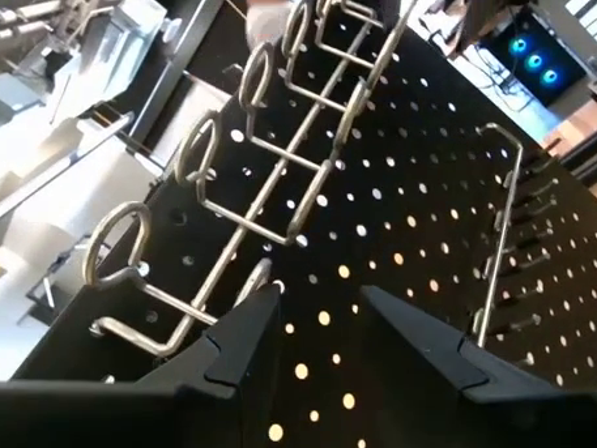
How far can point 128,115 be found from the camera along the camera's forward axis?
528.0cm

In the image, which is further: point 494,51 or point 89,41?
point 89,41

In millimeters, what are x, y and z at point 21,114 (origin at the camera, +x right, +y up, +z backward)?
(-2082, 825, -3084)

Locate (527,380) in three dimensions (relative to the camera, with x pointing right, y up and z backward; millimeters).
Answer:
(33, -23, -61)

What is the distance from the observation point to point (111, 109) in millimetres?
5208

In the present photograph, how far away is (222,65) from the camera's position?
198.23 inches

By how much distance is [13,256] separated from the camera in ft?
14.764

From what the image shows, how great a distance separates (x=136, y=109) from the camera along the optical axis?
5288 mm

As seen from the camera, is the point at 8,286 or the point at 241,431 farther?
the point at 8,286

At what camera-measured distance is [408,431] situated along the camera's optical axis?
76 millimetres

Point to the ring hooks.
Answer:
[208,148]

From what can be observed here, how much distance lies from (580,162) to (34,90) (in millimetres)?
3731

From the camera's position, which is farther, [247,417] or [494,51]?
[494,51]

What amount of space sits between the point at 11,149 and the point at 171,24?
2349 mm

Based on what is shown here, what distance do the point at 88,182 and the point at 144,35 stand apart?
1.830m

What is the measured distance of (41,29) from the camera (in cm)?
322.0

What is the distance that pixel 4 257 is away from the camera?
4.457 meters

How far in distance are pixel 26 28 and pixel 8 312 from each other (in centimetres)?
285.1
